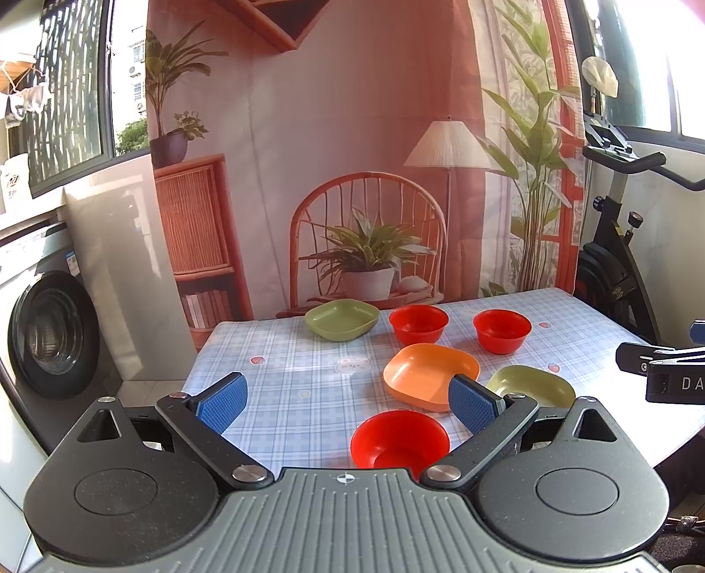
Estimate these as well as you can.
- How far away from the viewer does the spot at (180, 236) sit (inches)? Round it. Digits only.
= 30
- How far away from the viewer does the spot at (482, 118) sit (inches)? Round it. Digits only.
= 28
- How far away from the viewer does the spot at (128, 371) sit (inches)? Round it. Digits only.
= 54
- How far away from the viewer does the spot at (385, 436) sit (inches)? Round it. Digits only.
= 16
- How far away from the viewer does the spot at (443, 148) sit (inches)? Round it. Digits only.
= 29
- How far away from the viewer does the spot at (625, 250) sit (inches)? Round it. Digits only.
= 30
